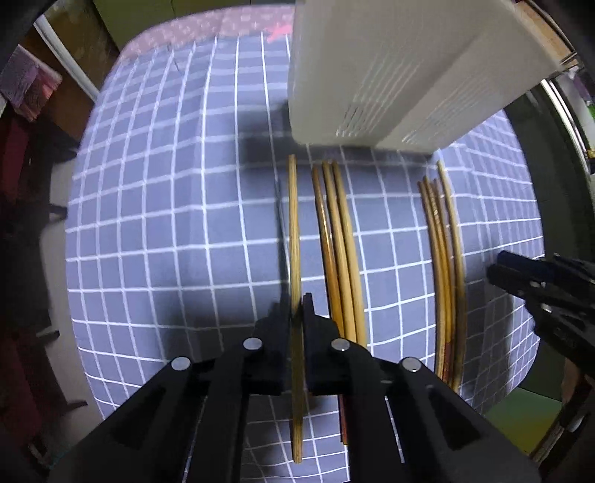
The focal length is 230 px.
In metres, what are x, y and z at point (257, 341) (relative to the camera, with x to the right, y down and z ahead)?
(-0.014, 0.036, 0.080)

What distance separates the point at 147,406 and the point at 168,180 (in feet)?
0.486

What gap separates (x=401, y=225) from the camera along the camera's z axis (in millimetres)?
160

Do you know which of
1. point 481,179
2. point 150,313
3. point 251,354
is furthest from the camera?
point 481,179

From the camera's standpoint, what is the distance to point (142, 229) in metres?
0.141

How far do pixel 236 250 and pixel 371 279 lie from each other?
3.72 inches

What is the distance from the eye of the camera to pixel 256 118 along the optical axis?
0.158 m

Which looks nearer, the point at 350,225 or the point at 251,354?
the point at 251,354

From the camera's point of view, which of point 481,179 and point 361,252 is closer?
point 361,252

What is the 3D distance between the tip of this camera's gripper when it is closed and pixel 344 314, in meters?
0.039

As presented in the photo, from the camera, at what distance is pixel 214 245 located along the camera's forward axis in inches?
5.70

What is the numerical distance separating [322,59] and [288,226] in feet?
0.341

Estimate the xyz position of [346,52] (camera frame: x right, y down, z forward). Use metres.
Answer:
(0.021, -0.080, 0.069)

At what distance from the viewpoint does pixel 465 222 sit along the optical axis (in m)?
0.167

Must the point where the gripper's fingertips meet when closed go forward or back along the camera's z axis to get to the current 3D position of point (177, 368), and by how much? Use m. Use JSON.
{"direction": "back", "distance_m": 0.069}

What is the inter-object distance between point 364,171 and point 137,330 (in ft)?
0.687

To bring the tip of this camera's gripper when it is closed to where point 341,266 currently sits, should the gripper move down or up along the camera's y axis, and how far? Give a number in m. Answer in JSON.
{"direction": "up", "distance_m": 0.020}

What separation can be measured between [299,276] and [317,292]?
0.019 metres

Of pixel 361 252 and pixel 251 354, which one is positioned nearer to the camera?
pixel 251 354

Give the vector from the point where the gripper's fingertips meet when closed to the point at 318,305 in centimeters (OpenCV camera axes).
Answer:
(1.6, 0.6, 1.7)

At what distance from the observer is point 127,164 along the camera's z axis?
0.144 meters

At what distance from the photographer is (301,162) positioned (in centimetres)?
15.7

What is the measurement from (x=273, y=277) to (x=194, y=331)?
6.7 centimetres

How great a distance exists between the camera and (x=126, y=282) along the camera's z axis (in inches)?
5.31

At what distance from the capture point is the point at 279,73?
0.544 ft

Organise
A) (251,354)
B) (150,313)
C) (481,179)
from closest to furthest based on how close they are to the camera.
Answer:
(251,354), (150,313), (481,179)

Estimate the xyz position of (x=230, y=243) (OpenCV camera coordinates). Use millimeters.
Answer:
(-42, -1, 146)
